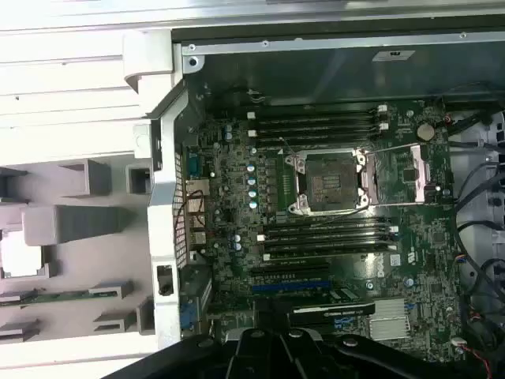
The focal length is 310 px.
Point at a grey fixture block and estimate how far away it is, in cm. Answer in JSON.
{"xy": [50, 224], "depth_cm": 22.7}
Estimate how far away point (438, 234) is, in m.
0.362
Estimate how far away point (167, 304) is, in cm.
20.3
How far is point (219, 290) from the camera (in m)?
0.355
